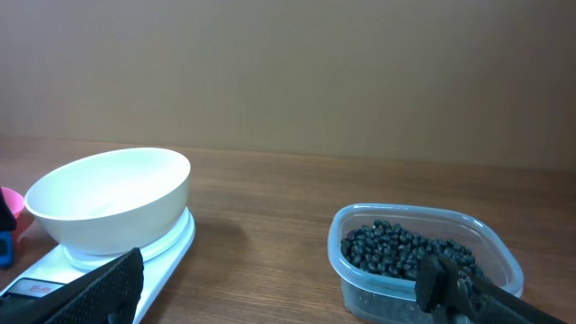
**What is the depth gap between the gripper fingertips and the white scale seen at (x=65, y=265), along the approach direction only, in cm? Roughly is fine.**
17 cm

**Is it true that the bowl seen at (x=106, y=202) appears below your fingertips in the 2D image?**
no

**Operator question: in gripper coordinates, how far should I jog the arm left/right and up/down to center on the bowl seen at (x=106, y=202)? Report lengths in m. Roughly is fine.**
0.24 m to the left, 0.14 m down

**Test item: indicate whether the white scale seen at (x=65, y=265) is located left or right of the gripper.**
left

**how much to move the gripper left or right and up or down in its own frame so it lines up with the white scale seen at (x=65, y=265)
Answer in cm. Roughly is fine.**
24 cm to the left, 16 cm down

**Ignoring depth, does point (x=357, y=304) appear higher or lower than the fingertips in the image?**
lower

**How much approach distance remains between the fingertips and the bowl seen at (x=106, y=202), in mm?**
256 mm

